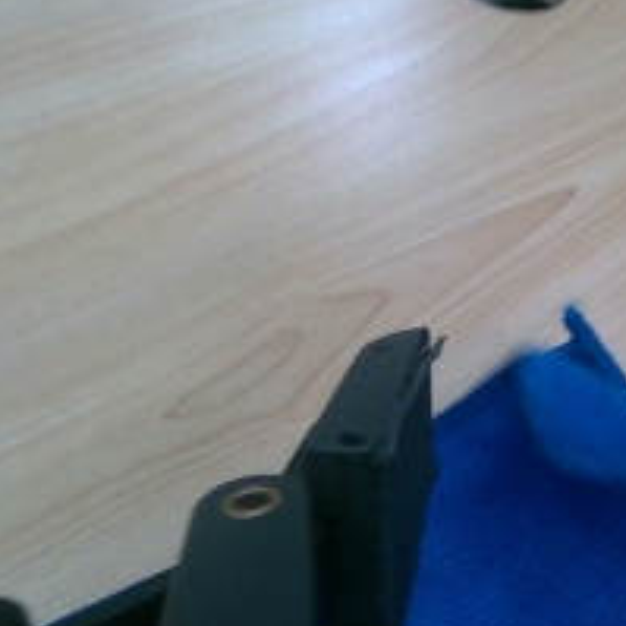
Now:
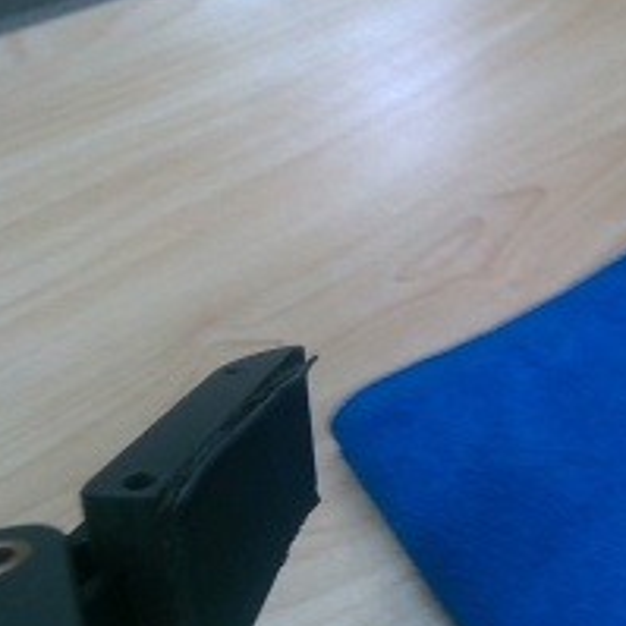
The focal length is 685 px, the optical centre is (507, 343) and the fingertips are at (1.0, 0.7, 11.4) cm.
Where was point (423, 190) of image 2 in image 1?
[231, 284]
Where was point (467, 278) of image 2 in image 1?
[261, 419]
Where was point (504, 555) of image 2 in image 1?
out of view
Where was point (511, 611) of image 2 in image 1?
out of view
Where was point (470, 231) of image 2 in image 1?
[280, 348]
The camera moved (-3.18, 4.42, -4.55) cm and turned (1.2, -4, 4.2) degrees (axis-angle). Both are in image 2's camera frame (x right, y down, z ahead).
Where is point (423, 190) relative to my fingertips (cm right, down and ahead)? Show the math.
Same point in image 1: (231, 284)
Lens distortion: small
Without the rotation = (231, 284) rotated by (-1.2, 4, -4.2) degrees = (282, 318)
Shift in x = 282 - 423 = -141 px
Pixels from centre = 282 - 507 = -225 px
Depth = (focal length * move right - pixels from centre * move ahead) / shift = (685 * (-3.18) - (-225) * (-4.55)) / (-141) = (-2178.3 - 1023.75) / (-141) = -3202.05 / (-141) = 22.7 cm
Right of the camera = (x - centre x) * depth / focal length = (423 - 507) * 22.7 / 685 = -2.8 cm
Down from the camera = (y - centre y) * depth / focal length = (190 - 343) * 22.7 / 685 = -5.1 cm
Offset = (right, down, depth) - fingertips = (-2.8, -5.1, 22.7) - (1.0, 0.7, 11.4) = (-3.8, -5.8, 11.3) cm
Between the fingers? no
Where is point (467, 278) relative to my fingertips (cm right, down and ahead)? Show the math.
Same point in image 1: (261, 419)
Lens distortion: small
Without the rotation = (261, 419) rotated by (-1.2, 4, -4.2) degrees = (320, 447)
Shift in y = 447 - 278 = 169 px
Pixels from centre = 447 - 343 = 104 px
Depth = (focal length * move down - pixels from centre * move ahead) / shift = (685 * 4.42 - 104 * (-4.55)) / 169 = (3027.7 - (-473.2)) / 169 = 3500.9 / 169 = 20.7 cm
Right of the camera = (x - centre x) * depth / focal length = (467 - 507) * 20.7 / 685 = -1.2 cm
Down from the camera = (y - centre y) * depth / focal length = (278 - 343) * 20.7 / 685 = -2.0 cm
Offset = (right, down, depth) - fingertips = (-1.2, -2.0, 20.7) - (1.0, 0.7, 11.4) = (-2.2, -2.7, 9.3) cm
Between the fingers? no
